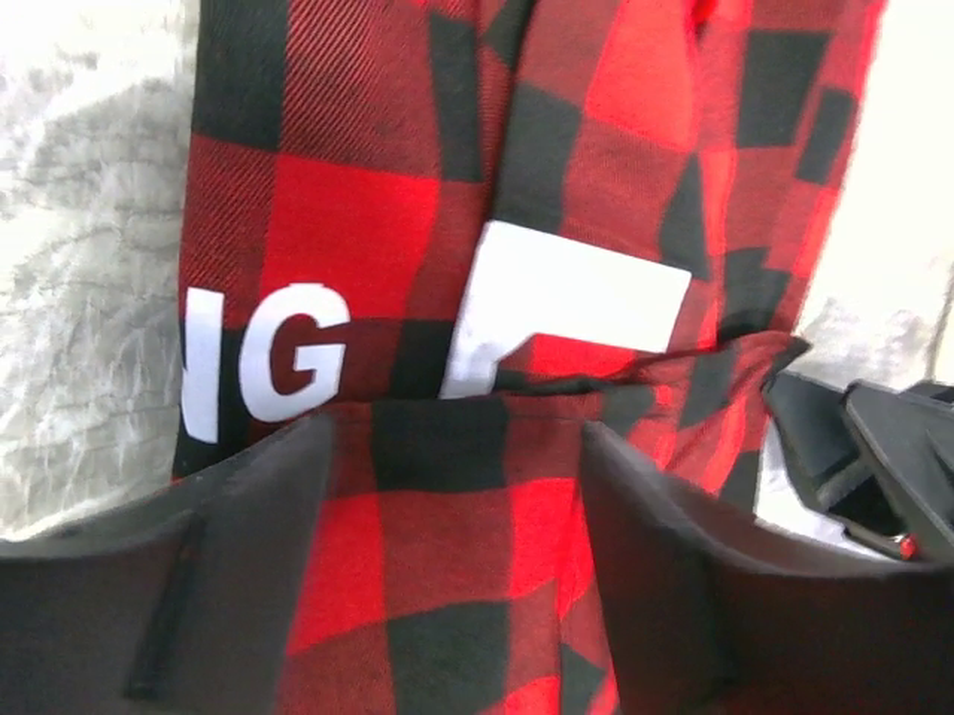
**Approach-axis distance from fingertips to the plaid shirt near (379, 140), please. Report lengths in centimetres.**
3.6

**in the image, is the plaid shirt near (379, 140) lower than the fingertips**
no

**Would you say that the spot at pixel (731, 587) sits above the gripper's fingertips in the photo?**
no

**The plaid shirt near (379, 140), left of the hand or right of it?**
left

